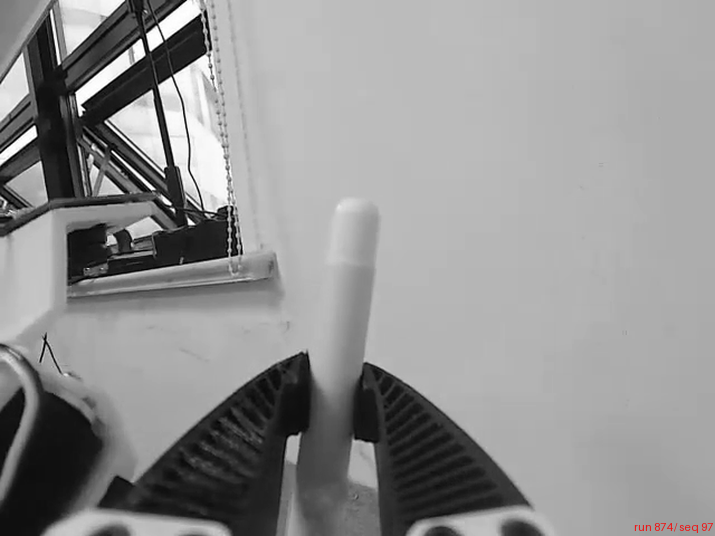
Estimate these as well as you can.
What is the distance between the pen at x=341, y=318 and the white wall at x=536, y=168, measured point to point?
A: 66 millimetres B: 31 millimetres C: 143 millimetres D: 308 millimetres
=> D
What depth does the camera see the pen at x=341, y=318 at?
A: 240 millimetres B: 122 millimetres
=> B
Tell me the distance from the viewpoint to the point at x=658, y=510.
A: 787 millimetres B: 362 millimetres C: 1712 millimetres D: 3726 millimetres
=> B
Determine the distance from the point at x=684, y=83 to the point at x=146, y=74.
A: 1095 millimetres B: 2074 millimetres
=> A
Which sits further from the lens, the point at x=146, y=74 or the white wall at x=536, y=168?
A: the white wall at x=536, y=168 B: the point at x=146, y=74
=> B
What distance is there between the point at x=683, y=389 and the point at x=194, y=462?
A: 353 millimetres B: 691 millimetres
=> A
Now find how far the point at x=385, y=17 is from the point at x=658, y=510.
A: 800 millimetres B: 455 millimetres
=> B
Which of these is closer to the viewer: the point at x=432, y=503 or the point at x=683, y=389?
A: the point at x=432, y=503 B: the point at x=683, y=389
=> A
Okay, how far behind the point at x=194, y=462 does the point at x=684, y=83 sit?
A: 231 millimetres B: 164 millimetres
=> A
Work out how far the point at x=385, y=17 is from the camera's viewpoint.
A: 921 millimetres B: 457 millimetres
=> B
